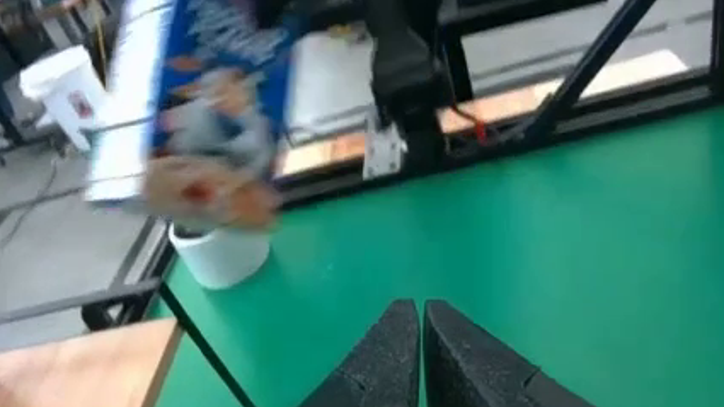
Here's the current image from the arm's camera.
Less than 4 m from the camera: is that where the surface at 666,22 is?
Yes.
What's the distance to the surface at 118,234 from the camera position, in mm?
2746 mm.
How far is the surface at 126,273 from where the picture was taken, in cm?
241.2 cm.
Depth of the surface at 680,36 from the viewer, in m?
2.662 m.
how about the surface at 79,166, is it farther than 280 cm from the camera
Yes.
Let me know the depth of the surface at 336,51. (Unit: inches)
157.4 in.
